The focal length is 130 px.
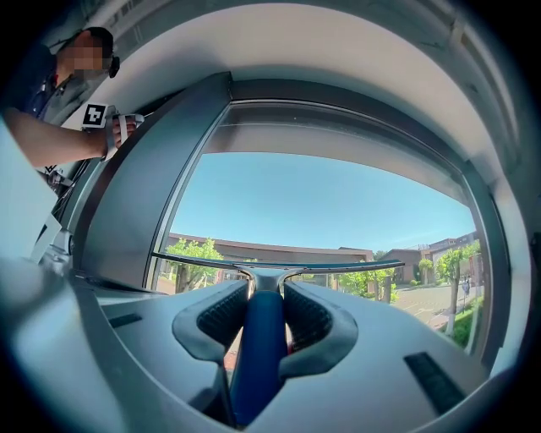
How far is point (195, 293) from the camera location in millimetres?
63

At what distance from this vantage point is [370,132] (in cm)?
43.7

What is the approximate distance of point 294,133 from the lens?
0.519 metres

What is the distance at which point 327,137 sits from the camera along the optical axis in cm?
51.0

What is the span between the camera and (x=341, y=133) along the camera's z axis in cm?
51.2

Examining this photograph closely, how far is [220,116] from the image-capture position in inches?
13.85

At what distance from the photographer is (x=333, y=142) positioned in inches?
19.76

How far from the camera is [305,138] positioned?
1.672 ft

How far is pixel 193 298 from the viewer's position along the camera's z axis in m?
0.059
